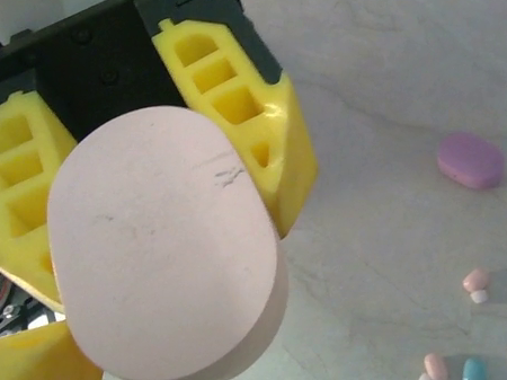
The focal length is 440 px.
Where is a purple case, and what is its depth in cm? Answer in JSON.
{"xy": [470, 159], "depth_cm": 38.9}
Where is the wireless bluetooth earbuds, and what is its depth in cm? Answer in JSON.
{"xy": [434, 368], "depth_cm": 32.4}
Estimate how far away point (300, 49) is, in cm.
56.0
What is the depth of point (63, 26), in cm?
12.8
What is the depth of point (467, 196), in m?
0.40
